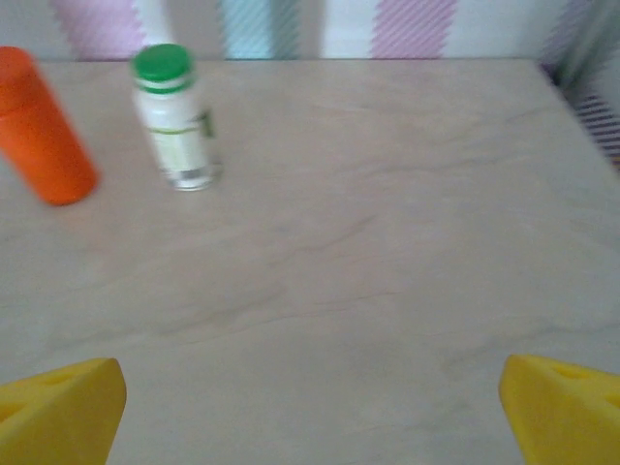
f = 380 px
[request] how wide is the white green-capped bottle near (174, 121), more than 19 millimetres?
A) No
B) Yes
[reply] B
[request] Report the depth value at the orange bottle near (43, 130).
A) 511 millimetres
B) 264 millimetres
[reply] B
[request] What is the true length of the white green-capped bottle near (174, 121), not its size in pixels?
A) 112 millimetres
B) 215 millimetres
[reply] A
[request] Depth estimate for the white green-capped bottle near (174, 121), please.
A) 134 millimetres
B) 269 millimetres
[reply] B
